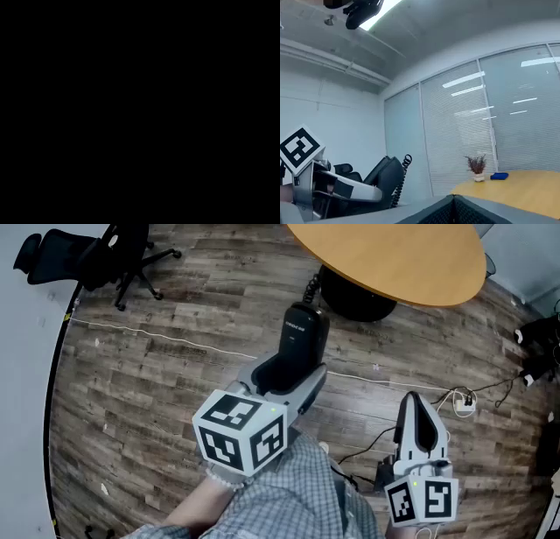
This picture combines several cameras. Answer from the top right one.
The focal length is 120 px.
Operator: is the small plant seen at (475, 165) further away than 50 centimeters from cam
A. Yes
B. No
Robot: A
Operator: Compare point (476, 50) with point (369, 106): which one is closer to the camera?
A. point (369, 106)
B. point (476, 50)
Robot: B
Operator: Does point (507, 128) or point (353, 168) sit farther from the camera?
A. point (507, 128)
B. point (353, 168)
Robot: B
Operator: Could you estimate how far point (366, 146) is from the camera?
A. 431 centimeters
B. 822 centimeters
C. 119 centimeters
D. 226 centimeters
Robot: D
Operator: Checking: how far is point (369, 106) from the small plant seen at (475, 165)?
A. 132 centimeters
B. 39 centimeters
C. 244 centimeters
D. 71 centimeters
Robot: C
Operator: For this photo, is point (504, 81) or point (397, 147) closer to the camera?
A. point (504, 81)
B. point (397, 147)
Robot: A
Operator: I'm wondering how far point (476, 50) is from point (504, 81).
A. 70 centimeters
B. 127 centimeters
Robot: A
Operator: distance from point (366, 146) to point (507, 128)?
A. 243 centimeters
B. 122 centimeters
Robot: A
